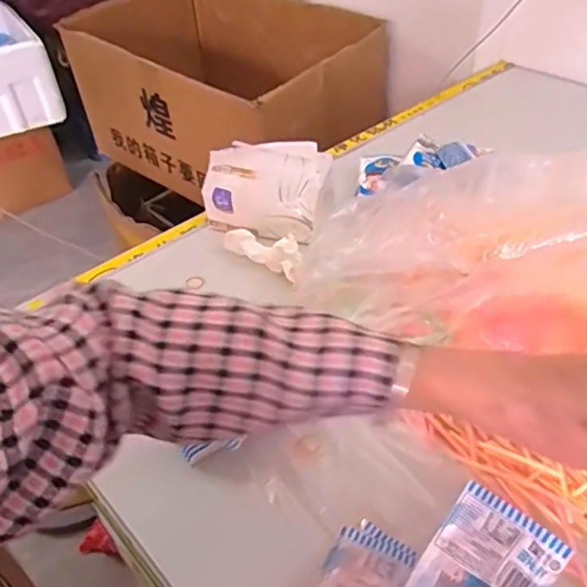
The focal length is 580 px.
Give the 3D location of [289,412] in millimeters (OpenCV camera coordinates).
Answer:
(-2, 65, 312)

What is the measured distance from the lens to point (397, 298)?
1.533ft

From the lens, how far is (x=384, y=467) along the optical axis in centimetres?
40.5

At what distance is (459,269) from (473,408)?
18.0 centimetres

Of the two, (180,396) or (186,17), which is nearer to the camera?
(180,396)

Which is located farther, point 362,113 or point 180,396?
point 362,113

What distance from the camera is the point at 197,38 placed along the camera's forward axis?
1247 mm

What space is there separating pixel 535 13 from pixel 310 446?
78.8 centimetres

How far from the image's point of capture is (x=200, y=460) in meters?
0.438

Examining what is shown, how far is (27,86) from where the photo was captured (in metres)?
1.495

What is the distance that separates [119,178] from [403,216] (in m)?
0.885

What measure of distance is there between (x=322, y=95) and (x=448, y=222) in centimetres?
56.8

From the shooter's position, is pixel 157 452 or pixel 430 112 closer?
pixel 157 452

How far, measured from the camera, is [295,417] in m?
0.313

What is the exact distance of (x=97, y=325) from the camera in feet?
1.006

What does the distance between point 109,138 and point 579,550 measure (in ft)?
3.553

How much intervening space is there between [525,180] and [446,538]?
0.920ft

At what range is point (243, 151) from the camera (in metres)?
0.617

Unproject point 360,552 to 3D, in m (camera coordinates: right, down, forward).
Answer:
(0.043, 0.165, 0.362)

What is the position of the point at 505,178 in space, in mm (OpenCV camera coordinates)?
(167, -90, 458)

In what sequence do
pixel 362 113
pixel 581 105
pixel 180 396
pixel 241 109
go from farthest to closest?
pixel 362 113 > pixel 581 105 > pixel 241 109 > pixel 180 396

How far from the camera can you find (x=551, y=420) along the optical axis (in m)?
0.277

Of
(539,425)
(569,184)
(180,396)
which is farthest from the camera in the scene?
(569,184)
